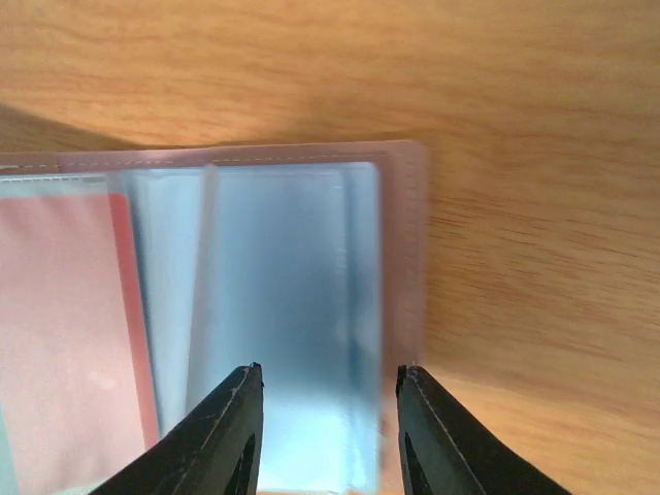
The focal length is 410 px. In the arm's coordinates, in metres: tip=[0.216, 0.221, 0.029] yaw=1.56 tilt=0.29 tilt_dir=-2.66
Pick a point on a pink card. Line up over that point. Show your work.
Pink card: at (76, 392)
Going straight down, the gripper lands at: (340, 347)
Offset right in the image: about -0.071 m
Offset up in the image: about -0.010 m
Image right, in the arm's axes = (cos(yaw), sin(yaw)) = (cos(1.56), sin(1.56)) = (0.011, 1.000)
Image up, in the arm's axes = (-sin(yaw), cos(yaw)) = (-1.000, 0.011)
Move = offset right * image right + offset up * image up = -0.071 * (0.011, 1.000) + (-0.010) * (-1.000, 0.011) = (0.009, -0.071) m
New position = tip + move = (0.216, 0.221) + (0.009, -0.071) = (0.225, 0.150) m
Distance to move = sqrt(0.009^2 + (-0.071)^2) = 0.072 m
Lined up before moving (within 0.02 m)? 0.072 >= 0.02, so no
